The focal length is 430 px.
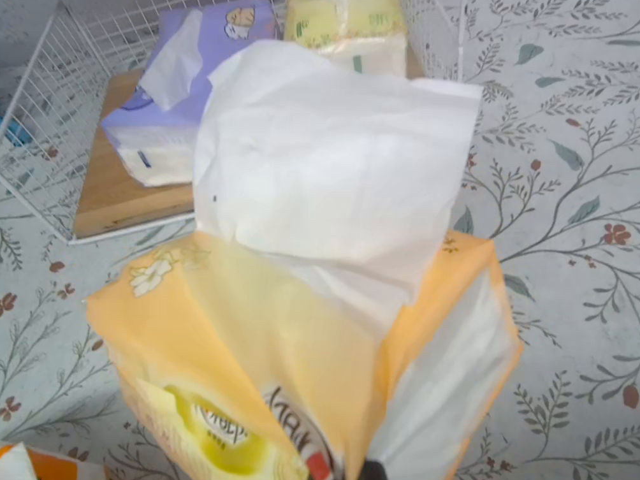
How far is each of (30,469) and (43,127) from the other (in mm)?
375

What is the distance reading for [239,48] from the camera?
1.085ft

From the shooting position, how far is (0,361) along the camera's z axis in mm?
294

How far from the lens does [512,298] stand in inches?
9.75

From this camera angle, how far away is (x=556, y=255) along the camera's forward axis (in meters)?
0.257

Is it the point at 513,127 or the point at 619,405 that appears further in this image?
the point at 513,127

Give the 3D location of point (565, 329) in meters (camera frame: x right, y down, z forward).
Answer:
(0.138, 0.047, 0.231)

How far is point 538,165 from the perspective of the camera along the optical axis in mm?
300

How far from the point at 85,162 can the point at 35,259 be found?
0.097 m

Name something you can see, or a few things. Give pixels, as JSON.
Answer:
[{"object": "yellow-orange tissue pack", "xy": [269, 347]}]

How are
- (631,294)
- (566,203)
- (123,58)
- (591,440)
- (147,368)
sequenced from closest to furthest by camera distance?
(147,368), (591,440), (631,294), (566,203), (123,58)

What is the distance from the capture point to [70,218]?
14.21 inches

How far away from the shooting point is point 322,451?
0.090 metres

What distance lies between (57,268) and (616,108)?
0.437 metres

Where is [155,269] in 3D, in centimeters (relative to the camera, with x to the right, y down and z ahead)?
(-5.7, 1.0, 15.4)

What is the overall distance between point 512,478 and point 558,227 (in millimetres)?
148

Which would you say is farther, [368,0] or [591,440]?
[368,0]

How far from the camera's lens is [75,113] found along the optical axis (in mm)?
451
